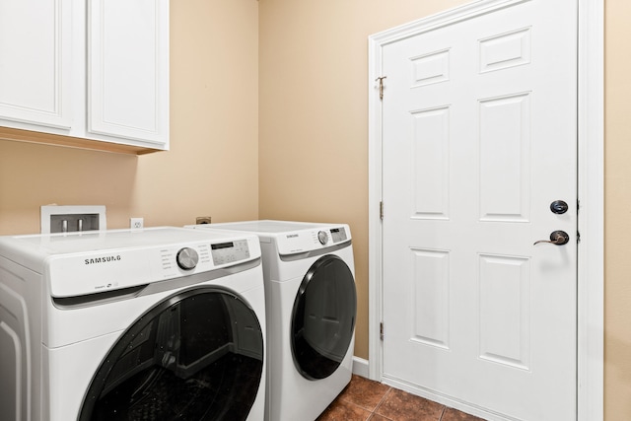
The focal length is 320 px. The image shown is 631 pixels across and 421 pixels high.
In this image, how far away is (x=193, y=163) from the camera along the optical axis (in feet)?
6.59

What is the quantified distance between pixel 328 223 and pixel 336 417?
1104 mm

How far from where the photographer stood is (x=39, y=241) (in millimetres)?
1079

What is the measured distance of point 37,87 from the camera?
109 centimetres

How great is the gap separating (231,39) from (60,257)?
79.1 inches

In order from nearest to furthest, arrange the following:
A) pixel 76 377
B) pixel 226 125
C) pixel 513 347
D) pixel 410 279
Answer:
pixel 76 377
pixel 513 347
pixel 410 279
pixel 226 125

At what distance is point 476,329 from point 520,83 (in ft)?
4.07

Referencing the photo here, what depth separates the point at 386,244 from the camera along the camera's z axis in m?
1.92

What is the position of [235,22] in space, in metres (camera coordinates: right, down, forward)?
(-0.58, -1.35, 2.29)

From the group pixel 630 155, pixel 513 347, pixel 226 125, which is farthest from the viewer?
pixel 226 125

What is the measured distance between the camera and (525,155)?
4.99 ft

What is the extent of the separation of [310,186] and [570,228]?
56.8 inches

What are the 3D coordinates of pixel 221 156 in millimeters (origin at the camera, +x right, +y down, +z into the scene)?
(-648, -373, 2188)

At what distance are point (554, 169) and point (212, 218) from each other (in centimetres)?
192

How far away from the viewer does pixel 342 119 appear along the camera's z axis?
2.07 m

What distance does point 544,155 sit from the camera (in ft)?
4.83

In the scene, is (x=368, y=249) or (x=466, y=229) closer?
(x=466, y=229)

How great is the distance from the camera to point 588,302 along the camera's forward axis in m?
1.38

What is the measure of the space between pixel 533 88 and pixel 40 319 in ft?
6.57

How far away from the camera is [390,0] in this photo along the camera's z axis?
1.88 meters

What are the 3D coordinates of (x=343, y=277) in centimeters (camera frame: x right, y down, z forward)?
(15, 36, 169)

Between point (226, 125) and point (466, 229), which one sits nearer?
point (466, 229)

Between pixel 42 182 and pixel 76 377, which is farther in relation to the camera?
pixel 42 182
